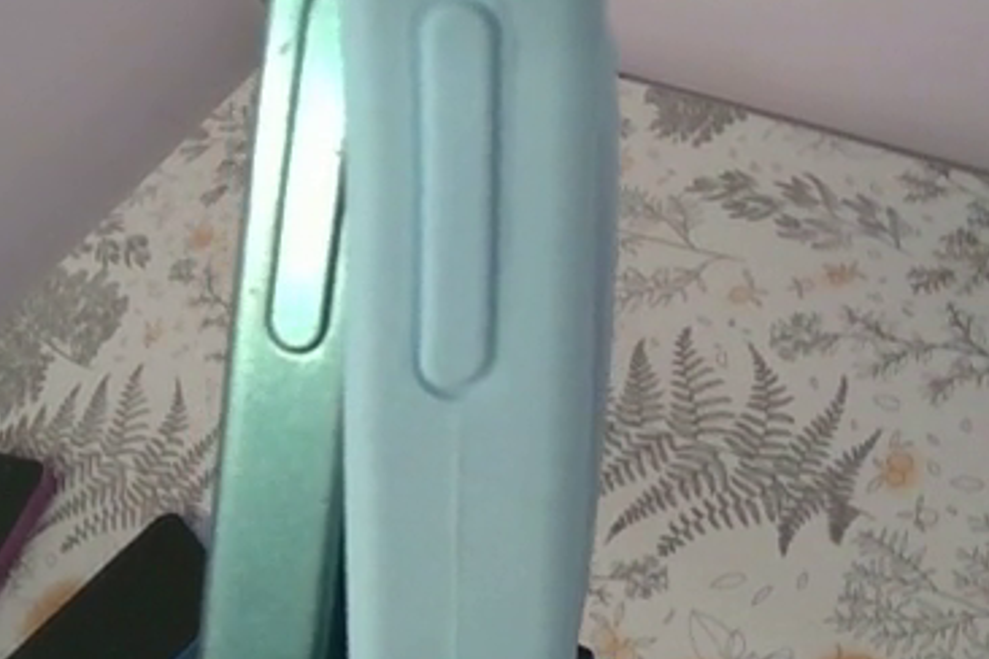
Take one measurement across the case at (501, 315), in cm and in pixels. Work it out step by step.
Real size ≈ 1.3 cm
Edges: (347, 313), (609, 318)
Size in the image = √((609 − 347)² + (318 − 313)²) = 262 px
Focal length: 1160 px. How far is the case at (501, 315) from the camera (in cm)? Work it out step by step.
Distance from the camera = focal length × real size / size in the image = 1160 × 1.3 / 262 = 5.8 cm
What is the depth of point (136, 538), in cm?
51.9
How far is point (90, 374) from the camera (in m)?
0.61
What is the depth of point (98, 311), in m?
0.64
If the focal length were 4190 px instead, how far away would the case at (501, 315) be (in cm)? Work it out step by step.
Distance from the camera = focal length × real size / size in the image = 4190 × 1.3 / 262 = 20.8 cm
